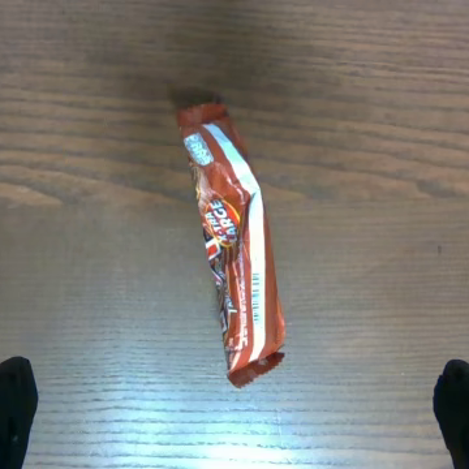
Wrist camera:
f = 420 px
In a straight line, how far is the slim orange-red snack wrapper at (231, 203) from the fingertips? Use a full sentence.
The slim orange-red snack wrapper sits 171 millimeters from the gripper's fingertips.
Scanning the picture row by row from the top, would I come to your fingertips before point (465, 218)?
No.
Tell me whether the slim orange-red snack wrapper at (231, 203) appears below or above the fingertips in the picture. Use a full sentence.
The slim orange-red snack wrapper at (231, 203) appears above the fingertips in the picture.
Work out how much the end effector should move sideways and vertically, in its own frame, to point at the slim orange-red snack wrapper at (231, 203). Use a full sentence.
Aligning the claw with the slim orange-red snack wrapper at (231, 203) in the end effector's frame takes 1 millimeter to the left and 24 millimeters down.
